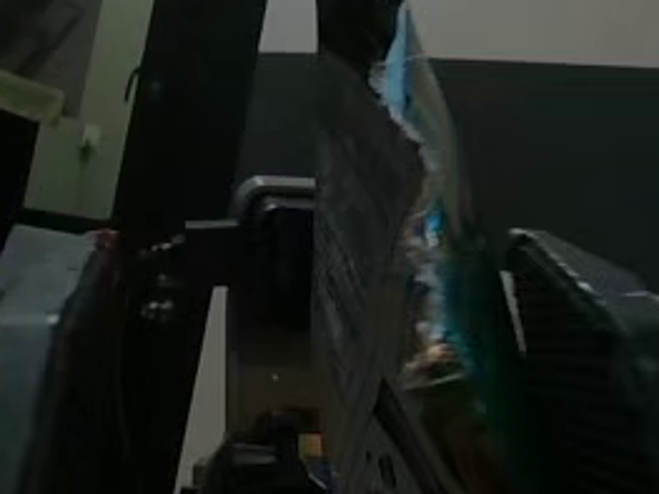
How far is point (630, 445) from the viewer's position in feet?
0.252

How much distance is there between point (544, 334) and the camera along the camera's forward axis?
88mm

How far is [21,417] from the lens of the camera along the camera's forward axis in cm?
7.3

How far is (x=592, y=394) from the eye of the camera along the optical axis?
0.268 feet

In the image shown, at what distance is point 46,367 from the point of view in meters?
0.077

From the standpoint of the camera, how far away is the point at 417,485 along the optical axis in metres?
0.097

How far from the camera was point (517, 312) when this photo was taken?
0.092m

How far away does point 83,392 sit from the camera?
8.2cm
